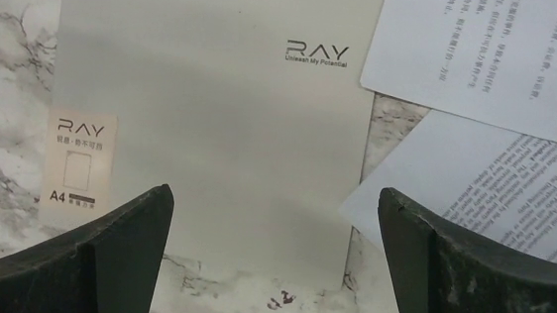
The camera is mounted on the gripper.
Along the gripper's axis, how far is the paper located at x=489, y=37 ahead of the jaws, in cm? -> Around 11.7 cm to go.
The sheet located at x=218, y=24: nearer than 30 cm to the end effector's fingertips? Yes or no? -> Yes.
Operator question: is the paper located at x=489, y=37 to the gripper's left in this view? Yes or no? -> No.
